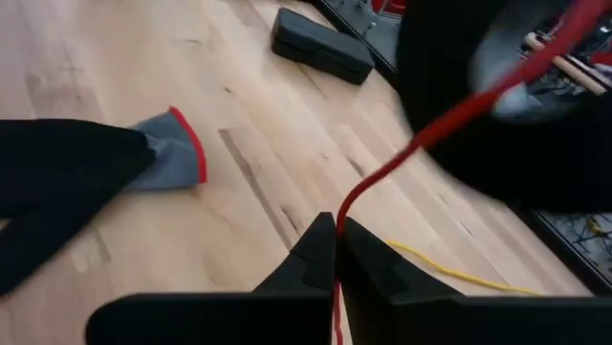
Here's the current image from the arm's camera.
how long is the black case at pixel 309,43 about 15.7 cm
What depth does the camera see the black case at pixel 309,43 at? about 44.4 cm
